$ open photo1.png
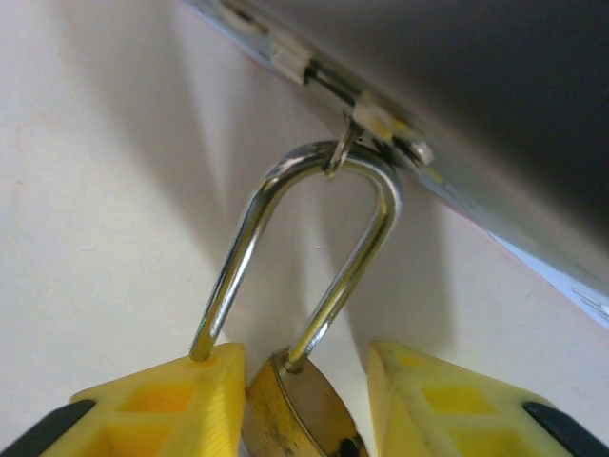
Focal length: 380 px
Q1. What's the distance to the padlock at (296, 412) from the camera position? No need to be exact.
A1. 8 centimeters

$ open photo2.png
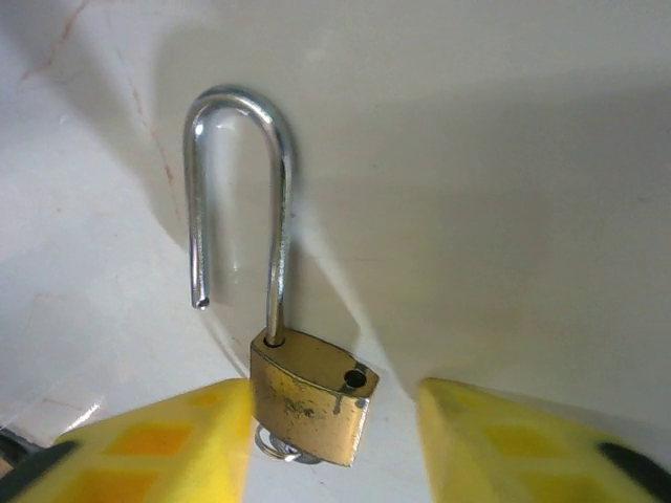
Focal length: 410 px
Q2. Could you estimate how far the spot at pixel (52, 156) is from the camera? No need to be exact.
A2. 11 centimeters

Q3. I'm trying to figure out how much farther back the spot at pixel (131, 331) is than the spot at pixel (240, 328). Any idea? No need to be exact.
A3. 3 centimeters

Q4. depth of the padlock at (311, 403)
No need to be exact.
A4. 9 centimeters

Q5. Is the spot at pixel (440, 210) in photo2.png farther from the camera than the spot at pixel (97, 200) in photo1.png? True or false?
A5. false

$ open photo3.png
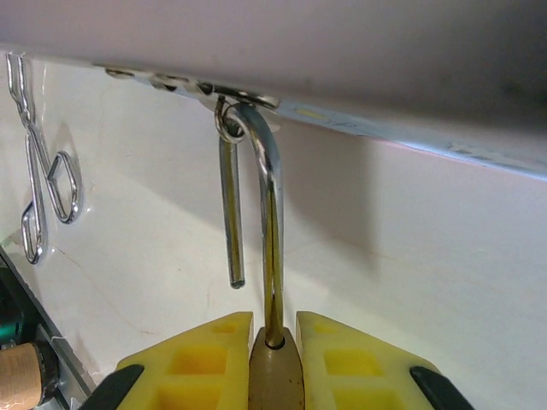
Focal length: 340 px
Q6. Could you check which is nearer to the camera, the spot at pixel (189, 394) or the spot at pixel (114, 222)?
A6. the spot at pixel (189, 394)

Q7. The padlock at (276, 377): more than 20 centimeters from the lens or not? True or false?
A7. false

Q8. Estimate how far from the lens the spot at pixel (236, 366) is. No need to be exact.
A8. 6 centimeters

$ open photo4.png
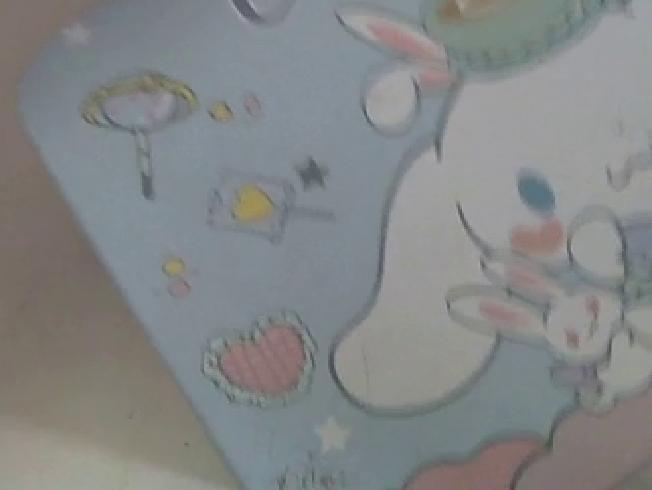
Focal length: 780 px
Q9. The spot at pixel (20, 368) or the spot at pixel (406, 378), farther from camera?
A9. the spot at pixel (20, 368)

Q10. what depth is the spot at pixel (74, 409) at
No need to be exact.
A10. 22 centimeters

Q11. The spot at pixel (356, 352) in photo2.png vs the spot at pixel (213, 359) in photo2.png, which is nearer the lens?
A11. the spot at pixel (356, 352) in photo2.png

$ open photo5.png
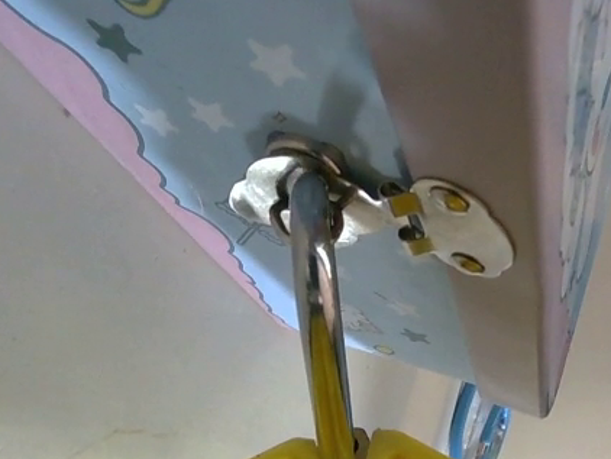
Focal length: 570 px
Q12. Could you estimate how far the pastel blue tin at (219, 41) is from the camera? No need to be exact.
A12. 6 centimeters

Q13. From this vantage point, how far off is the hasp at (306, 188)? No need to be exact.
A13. 7 centimeters

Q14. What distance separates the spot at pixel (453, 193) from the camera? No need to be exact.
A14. 7 centimeters

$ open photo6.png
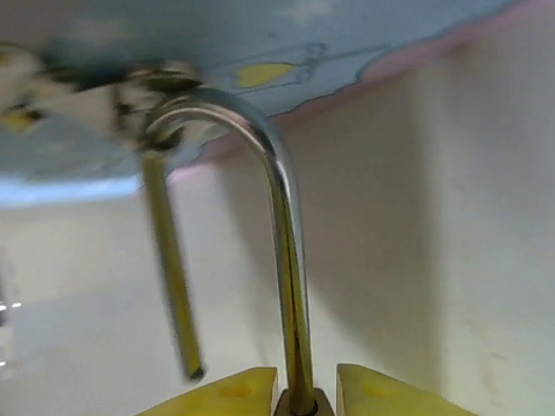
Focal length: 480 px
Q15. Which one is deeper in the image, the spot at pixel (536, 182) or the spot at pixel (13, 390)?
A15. the spot at pixel (13, 390)

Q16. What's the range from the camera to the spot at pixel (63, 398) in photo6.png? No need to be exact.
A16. 23 centimeters

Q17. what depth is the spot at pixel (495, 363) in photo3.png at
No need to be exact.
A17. 8 centimeters

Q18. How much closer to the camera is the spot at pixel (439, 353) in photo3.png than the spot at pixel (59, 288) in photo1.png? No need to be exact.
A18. 4 centimeters

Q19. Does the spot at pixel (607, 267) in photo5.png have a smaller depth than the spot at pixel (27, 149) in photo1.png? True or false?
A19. false

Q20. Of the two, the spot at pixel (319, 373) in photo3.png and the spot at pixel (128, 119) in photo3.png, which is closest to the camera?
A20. the spot at pixel (319, 373) in photo3.png

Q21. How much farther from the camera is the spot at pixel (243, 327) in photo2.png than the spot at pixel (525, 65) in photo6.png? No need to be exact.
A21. 4 centimeters

